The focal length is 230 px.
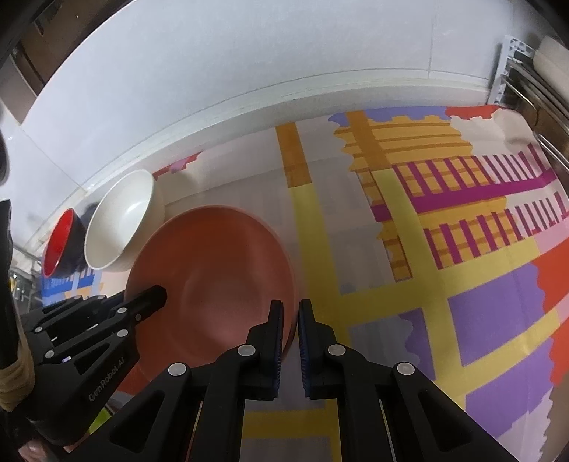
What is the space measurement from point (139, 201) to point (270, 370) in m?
0.262

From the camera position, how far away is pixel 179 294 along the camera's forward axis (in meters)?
0.156

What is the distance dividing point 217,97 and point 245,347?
0.261 m

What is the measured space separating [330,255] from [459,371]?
0.478 ft

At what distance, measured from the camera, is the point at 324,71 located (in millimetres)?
214

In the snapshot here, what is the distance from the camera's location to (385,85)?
217 millimetres

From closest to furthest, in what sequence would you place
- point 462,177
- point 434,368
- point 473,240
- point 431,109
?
point 434,368 < point 473,240 < point 462,177 < point 431,109

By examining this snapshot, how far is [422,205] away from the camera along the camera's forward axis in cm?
17.9

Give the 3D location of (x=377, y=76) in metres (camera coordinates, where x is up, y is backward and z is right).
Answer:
(0.193, -0.215, 0.112)

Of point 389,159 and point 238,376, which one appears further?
point 389,159

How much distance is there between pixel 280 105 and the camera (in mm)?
236

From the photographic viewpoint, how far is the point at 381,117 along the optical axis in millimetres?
233

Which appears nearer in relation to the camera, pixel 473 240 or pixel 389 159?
pixel 473 240

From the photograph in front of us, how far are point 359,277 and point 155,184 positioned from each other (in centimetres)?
21.2

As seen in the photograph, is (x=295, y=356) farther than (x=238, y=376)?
Yes

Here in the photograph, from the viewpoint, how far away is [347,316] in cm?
15.3

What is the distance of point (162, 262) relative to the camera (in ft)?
0.494

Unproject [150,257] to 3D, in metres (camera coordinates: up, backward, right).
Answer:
(-0.018, -0.144, -0.098)

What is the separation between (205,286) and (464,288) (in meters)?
0.206

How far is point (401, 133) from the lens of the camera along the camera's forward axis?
22.1 cm

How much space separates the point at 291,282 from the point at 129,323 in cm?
10.4

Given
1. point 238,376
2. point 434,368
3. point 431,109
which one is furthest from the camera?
point 431,109

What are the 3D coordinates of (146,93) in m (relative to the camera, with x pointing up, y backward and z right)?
(0.165, -0.195, -0.162)
